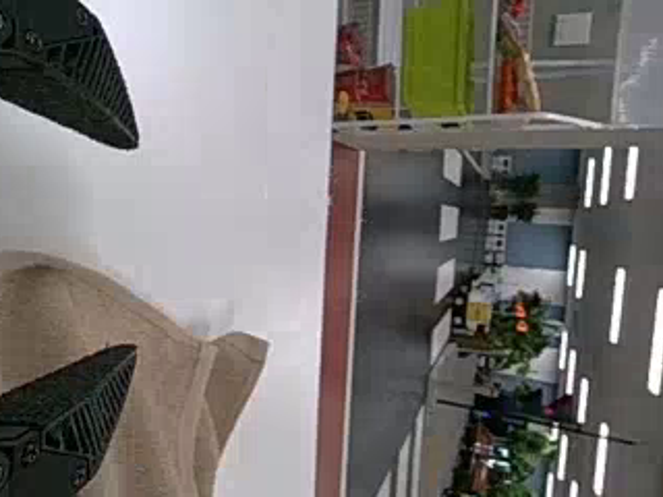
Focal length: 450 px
How much distance lies between the point at (187, 322) and the point at (340, 425), point to point?
Options: 3.09 meters | 1.41 meters
Answer: 3.09 meters
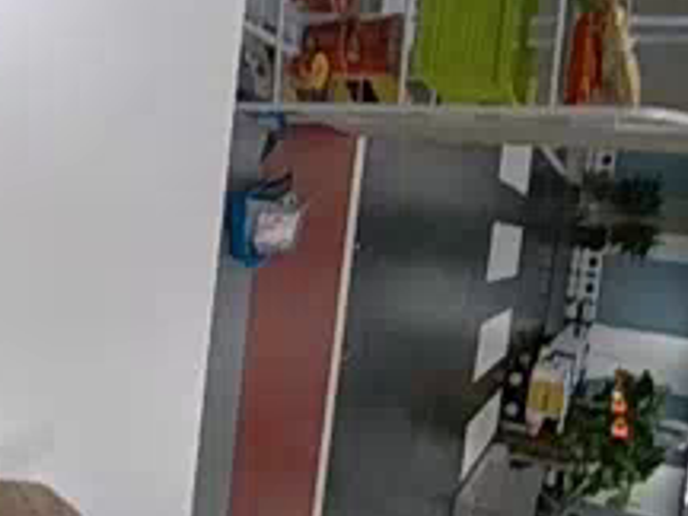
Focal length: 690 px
How much distance lies between the point at (530, 7) and the point at (138, 30), point to point?
Options: 1.95 meters | 1.24 meters
Answer: 1.24 meters
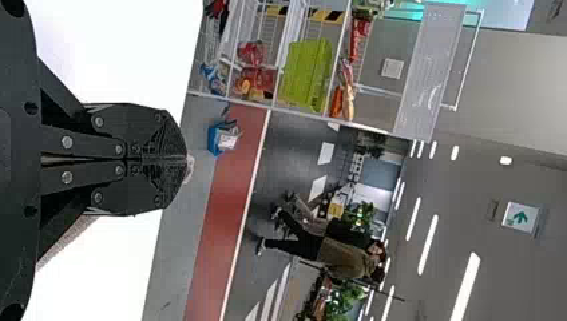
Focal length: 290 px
How much distance lies between the point at (439, 118) and the point at (75, 278), point to point?
Options: 8.23 meters | 4.07 meters | 2.01 meters
Answer: 2.01 meters
